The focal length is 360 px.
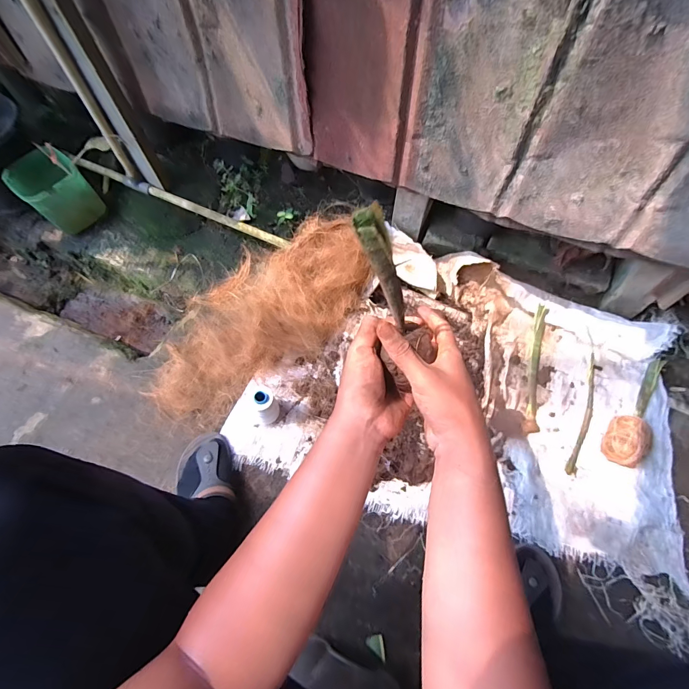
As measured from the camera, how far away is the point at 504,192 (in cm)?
62.5

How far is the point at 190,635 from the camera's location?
30.0 centimetres

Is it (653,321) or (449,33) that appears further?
(653,321)

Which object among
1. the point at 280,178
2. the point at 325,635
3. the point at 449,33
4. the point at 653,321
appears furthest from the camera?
the point at 280,178

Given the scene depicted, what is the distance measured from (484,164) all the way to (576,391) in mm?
509

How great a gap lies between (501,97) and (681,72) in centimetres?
19.9

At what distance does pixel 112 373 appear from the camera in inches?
32.22

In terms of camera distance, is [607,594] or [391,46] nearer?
[391,46]

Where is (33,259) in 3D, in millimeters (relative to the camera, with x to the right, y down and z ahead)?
(-887, -243, 1024)

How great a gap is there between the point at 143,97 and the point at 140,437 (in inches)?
29.06

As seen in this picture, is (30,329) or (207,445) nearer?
(207,445)

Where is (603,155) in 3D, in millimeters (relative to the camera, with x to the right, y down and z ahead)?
(380, -277, 538)

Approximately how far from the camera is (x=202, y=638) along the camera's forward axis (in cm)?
29.2

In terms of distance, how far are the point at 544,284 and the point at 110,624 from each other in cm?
97.0

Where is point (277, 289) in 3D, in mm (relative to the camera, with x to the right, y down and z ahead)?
(-142, -116, 764)

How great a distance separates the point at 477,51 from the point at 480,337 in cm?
52.1

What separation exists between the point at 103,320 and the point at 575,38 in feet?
3.833

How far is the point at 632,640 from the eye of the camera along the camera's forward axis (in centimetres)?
59.9

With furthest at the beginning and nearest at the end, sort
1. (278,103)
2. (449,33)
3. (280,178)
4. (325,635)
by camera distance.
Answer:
(280,178)
(278,103)
(325,635)
(449,33)

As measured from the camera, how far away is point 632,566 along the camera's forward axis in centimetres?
63.1

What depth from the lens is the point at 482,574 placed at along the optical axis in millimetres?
294

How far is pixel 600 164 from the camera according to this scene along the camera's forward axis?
548 mm

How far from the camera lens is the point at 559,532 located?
664 millimetres
